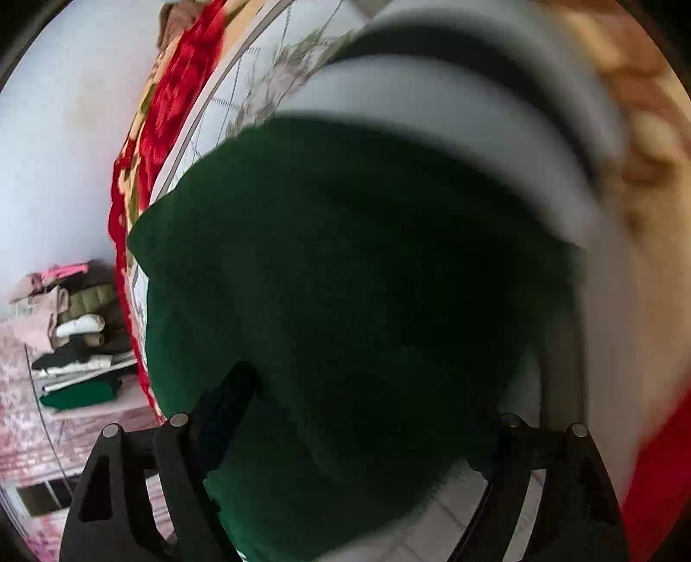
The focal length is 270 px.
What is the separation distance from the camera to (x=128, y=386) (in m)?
1.252

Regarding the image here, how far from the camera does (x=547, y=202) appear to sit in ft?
0.228

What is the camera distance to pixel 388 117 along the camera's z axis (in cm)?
9.9

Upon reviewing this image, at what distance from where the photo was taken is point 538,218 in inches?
2.83

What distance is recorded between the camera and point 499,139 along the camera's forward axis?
0.075 meters

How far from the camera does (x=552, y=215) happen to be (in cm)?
6.9
